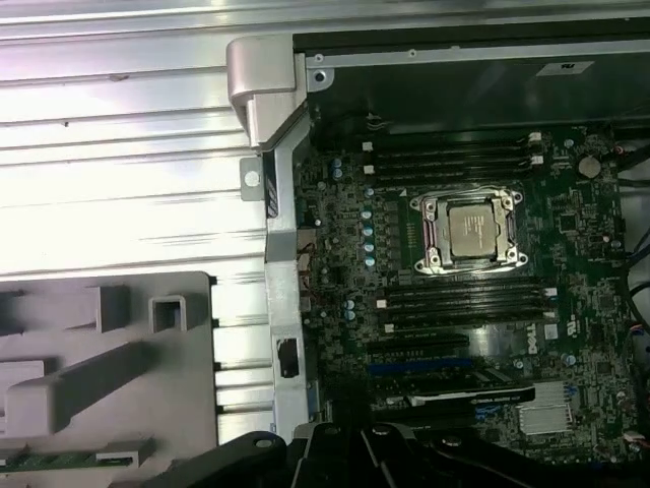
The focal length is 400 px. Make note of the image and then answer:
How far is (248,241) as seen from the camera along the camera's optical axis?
1.223ft

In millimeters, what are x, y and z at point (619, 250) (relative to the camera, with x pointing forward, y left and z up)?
(361, -267, -1)

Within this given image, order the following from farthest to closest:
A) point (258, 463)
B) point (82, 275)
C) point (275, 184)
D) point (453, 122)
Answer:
point (82, 275), point (453, 122), point (275, 184), point (258, 463)

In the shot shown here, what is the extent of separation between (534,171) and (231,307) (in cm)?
30.2

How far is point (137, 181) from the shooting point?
1.224ft

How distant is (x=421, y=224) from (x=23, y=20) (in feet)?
1.370

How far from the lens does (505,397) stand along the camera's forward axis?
0.935 feet

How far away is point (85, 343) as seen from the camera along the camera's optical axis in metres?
0.359

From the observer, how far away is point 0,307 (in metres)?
0.360

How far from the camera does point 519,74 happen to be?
9.95 inches

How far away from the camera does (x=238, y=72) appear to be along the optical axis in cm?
21.1

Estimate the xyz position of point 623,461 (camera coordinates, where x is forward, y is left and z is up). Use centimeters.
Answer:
(35.7, -26.7, -19.0)

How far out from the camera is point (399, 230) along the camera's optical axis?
0.357 metres

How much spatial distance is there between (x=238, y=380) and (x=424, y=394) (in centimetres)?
17.2

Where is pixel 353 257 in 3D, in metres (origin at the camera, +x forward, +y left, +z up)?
(0.355, -0.026, -0.008)

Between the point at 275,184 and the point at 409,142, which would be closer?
the point at 275,184

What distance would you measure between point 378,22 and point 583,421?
0.413m

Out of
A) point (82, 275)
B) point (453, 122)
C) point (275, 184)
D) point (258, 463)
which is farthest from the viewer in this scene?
point (82, 275)

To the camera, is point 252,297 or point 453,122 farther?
point 252,297

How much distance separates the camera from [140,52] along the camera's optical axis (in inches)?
14.82

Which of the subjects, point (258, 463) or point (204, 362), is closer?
point (258, 463)

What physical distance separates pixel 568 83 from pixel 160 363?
0.393m

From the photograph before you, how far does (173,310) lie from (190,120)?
0.579ft
